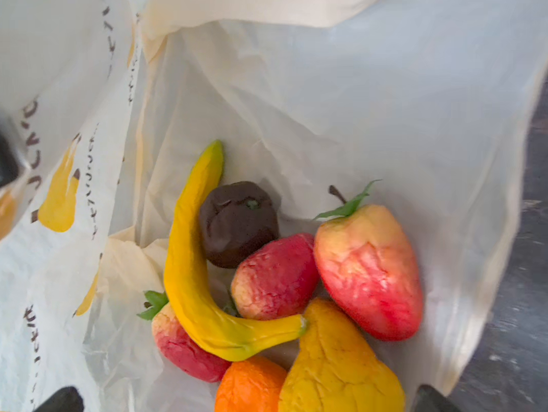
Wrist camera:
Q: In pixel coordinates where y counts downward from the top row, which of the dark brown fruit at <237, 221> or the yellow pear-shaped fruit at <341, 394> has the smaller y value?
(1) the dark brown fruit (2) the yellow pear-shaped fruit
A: 1
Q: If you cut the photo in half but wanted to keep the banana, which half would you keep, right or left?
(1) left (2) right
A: 1
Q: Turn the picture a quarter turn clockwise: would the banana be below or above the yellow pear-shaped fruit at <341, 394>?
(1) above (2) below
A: 1
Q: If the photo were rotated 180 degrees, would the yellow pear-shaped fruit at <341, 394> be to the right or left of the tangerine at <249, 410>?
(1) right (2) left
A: 2
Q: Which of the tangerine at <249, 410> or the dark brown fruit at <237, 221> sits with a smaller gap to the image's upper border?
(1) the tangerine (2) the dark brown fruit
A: 2
